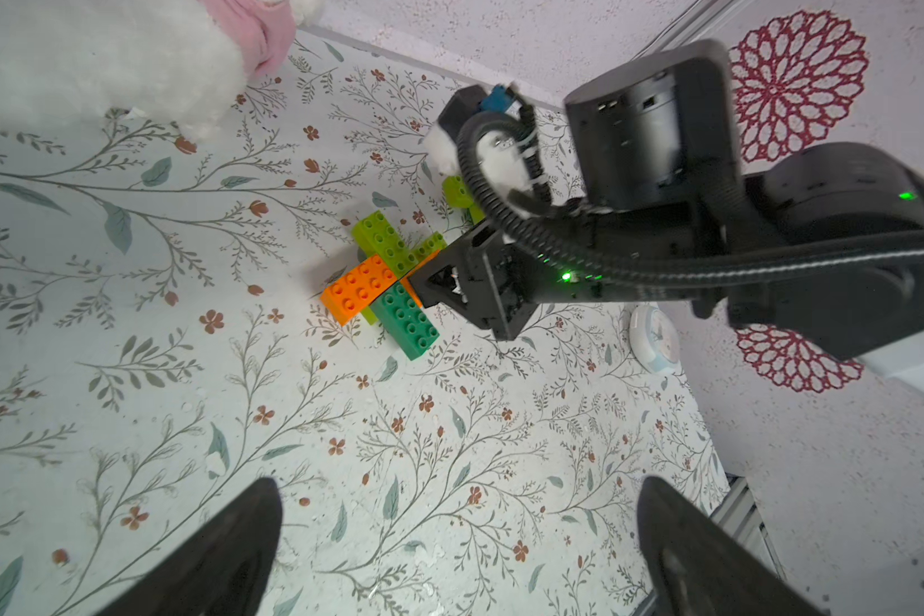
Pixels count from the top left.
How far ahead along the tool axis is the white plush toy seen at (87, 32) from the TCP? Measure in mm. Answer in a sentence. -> The white plush toy seen at (87, 32) lies ahead of the gripper tips, along the gripper axis, by 185 mm.
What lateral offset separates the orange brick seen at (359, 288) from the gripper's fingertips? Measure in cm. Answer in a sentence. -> The horizontal offset in the image from the tool tip to the orange brick seen at (359, 288) is 9.4 cm left.
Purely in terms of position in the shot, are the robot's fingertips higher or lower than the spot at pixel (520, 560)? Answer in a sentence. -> In the shot, the robot's fingertips appear higher than the spot at pixel (520, 560).
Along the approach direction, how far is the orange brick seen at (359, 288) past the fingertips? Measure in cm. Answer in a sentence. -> The orange brick seen at (359, 288) lies ahead of the gripper tips, along the gripper axis, by 23.4 cm.
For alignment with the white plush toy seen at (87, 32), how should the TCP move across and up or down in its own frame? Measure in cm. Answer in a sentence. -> The in-plane displacement from the gripper axis to the white plush toy seen at (87, 32) amounts to 21.2 cm left and 11.2 cm up.
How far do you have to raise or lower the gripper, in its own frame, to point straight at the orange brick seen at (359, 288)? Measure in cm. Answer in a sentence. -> For the arm to point straight at the orange brick seen at (359, 288), its up/down shift in gripper coordinates is 6.6 cm down.
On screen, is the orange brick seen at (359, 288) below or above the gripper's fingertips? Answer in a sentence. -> In the picture, the orange brick seen at (359, 288) is above the gripper's fingertips.
